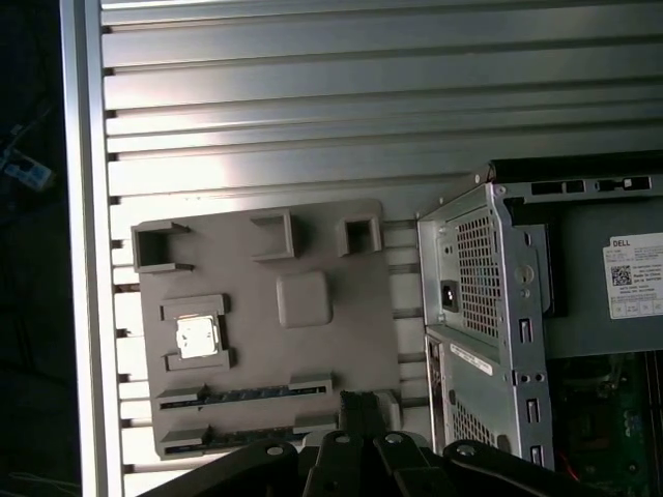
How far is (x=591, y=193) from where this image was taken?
0.663 feet

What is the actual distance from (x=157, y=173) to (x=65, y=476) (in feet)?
3.975

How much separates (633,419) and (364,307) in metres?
0.249

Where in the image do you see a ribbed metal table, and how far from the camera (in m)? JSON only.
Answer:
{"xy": [312, 93], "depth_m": 0.374}

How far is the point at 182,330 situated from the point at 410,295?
0.200 m

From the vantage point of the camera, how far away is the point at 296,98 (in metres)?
0.374

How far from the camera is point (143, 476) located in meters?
0.358

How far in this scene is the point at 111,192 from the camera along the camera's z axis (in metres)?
0.368

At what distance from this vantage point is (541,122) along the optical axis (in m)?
0.377

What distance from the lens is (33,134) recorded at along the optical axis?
1.180 meters

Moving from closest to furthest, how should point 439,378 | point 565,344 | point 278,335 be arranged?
point 565,344 < point 439,378 < point 278,335

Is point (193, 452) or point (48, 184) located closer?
point (193, 452)

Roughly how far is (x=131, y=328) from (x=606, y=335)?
0.358m

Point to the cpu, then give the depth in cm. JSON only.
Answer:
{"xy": [198, 335], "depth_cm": 34.5}

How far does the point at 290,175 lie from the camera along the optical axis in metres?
0.371

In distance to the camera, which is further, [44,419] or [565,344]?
[44,419]

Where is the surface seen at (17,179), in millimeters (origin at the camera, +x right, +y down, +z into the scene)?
(-903, -214, 1162)

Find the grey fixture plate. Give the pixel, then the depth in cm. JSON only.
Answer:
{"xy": [312, 353], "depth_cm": 35.8}

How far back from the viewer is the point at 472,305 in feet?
0.920

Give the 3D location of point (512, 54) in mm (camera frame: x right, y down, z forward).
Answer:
(169, -187, 378)
